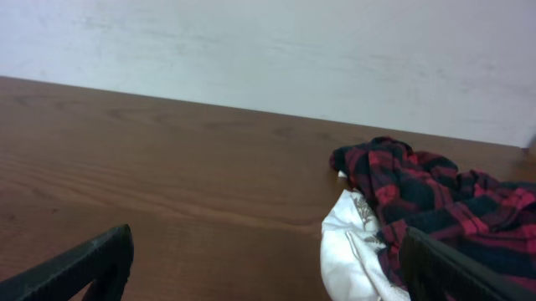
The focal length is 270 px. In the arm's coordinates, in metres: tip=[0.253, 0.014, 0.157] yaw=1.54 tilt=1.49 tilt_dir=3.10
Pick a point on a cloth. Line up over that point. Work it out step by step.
Cloth: pixel (473, 210)
Going straight down, the gripper lands: below the picture
Error right in the picture ≈ 0.214 m
Error up in the picture ≈ 0.141 m
Picture right, in the arm's axes = (cos(yaw), sin(yaw)) = (cos(1.54), sin(1.54)) = (0.031, 1.000)
Picture up, in the arm's axes = (-sin(yaw), cos(yaw)) = (-1.000, 0.031)
Move = error right × picture right + error up × picture up = 0.214 × (0.031, 1.000) + 0.141 × (-1.000, 0.031) = (-0.134, 0.218) m
Goal = tip + move = (0.253, 0.014) + (-0.134, 0.218) = (0.119, 0.232) m
Length of the move = √((-0.134)² + 0.218²) = 0.256 m
Lined up already (within 0.02 m)? 0.256 ≥ 0.02, so no
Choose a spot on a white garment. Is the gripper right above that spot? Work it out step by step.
White garment: pixel (356, 281)
Going straight down, the gripper lands: below the picture
Error right in the picture ≈ 0.095 m
Error up in the picture ≈ 0.097 m
Picture right, in the arm's axes = (cos(yaw), sin(yaw)) = (cos(1.54), sin(1.54)) = (0.031, 1.000)
Picture up, in the arm's axes = (-sin(yaw), cos(yaw)) = (-1.000, 0.031)
Move = error right × picture right + error up × picture up = 0.095 × (0.031, 1.000) + 0.097 × (-1.000, 0.031) = (-0.094, 0.098) m
Goal = tip + move = (0.253, 0.014) + (-0.094, 0.098) = (0.159, 0.112) m
Length of the move = √((-0.094)² + 0.098²) = 0.136 m
Lined up (within 0.02 m)? 0.136 ≥ 0.02, so no
